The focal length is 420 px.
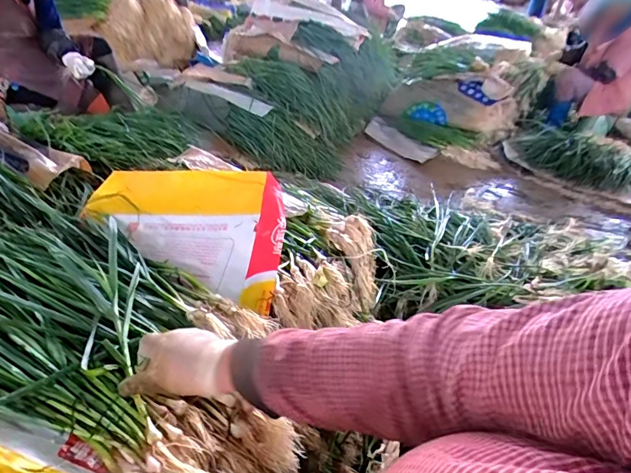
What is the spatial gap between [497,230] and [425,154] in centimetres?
73.4

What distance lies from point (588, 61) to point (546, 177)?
21.68 inches

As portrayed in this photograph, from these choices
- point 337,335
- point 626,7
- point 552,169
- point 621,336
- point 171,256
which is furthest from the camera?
point 626,7

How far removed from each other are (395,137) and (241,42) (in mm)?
834

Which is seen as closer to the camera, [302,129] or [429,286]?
[429,286]

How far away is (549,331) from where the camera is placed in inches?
10.48

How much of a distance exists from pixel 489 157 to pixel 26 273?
6.016ft

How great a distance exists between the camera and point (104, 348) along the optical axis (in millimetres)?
542

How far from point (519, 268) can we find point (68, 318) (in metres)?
1.066

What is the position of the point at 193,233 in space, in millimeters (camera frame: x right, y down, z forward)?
(-234, -5, 802)

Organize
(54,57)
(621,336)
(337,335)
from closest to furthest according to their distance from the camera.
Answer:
(621,336) → (337,335) → (54,57)

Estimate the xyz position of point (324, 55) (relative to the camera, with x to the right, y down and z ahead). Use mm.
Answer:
(37, -728, 1684)

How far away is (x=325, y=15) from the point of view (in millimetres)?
1662

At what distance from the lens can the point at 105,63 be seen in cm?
162.7

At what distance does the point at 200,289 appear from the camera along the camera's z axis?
698mm

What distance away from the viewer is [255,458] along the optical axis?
0.547m

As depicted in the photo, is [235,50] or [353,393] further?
[235,50]

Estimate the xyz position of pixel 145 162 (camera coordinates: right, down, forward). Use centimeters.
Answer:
(-52.2, -22.6, 128.4)

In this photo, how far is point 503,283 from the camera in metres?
1.069

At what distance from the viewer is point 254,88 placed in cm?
170.8

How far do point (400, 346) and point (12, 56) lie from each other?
1826 mm

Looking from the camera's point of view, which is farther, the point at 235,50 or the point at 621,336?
the point at 235,50

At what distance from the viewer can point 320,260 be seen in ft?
2.645
